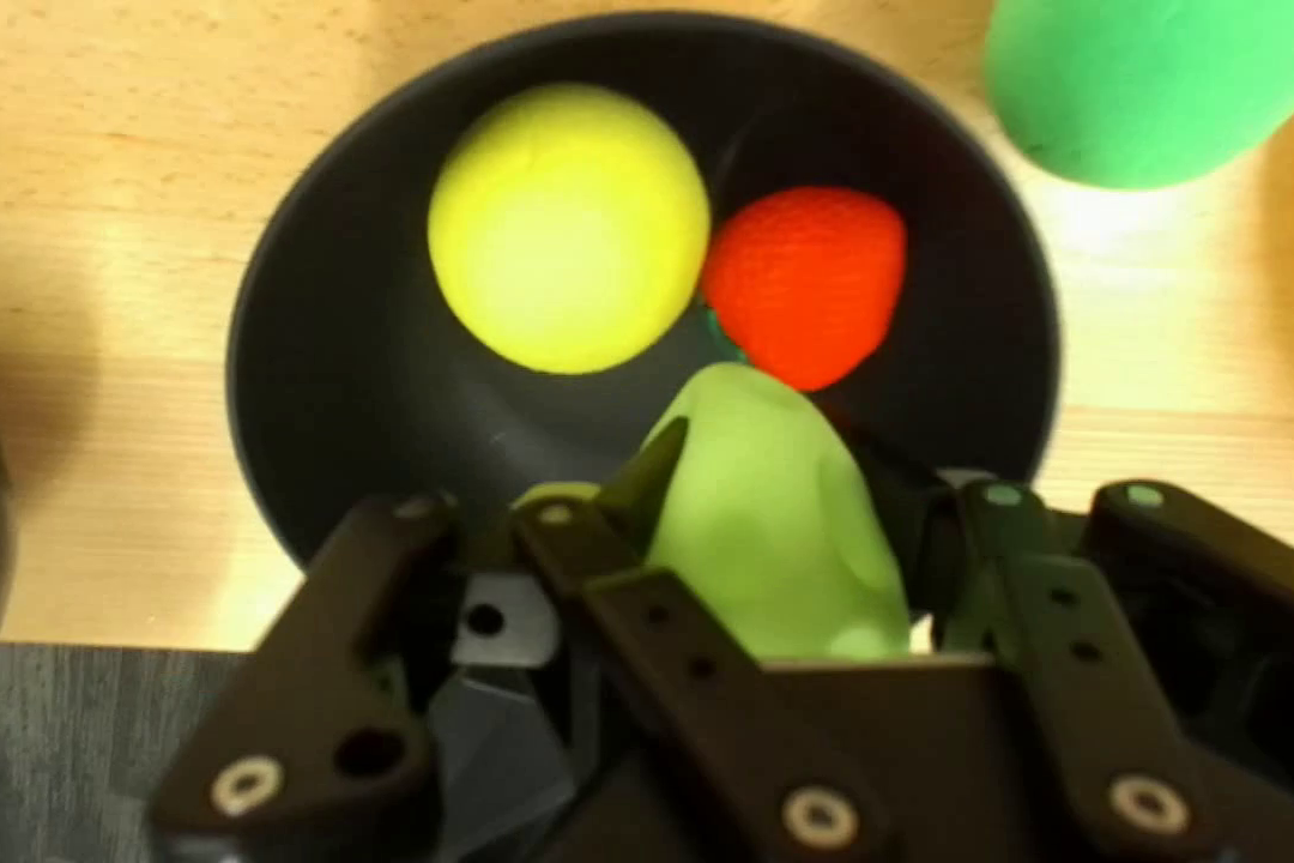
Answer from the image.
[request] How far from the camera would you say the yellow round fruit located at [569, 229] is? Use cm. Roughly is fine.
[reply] 17 centimeters.
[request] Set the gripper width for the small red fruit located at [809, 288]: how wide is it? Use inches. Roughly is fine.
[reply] 2 inches.
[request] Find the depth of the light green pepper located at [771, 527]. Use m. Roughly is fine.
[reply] 0.12 meters.
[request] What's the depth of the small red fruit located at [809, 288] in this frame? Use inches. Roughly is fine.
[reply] 7 inches.
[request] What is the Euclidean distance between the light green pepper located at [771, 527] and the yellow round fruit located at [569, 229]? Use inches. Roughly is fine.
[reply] 3 inches.
